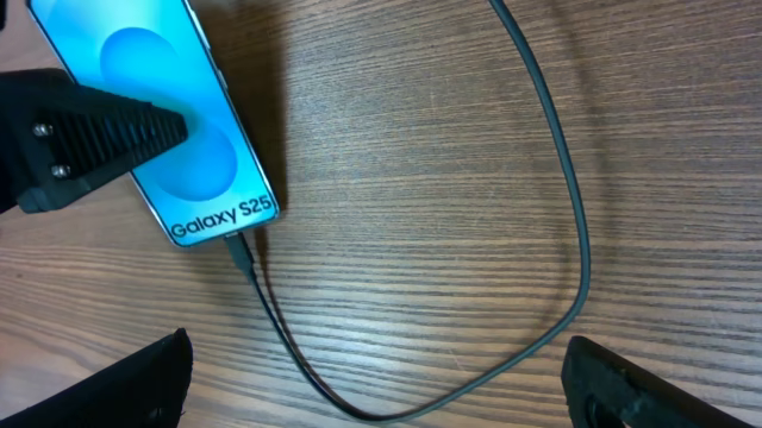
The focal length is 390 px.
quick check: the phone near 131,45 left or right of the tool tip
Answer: left
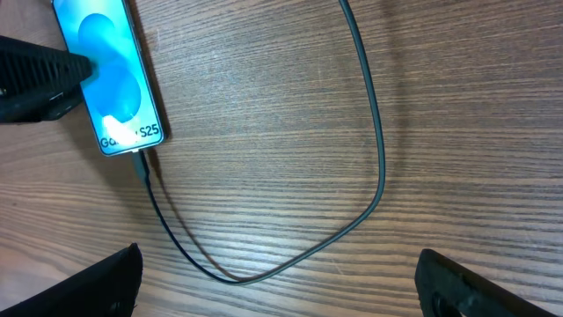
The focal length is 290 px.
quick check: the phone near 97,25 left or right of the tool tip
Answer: left
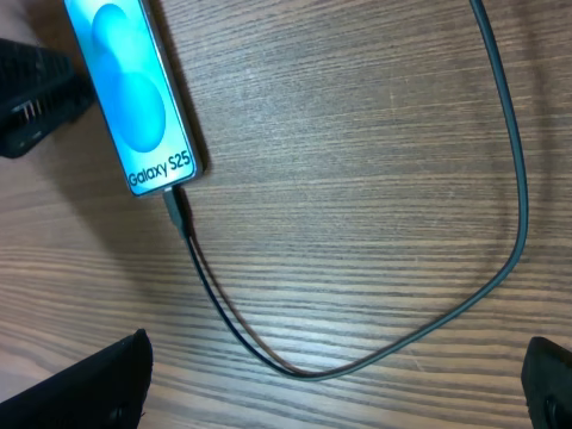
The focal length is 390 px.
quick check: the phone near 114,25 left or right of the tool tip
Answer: left
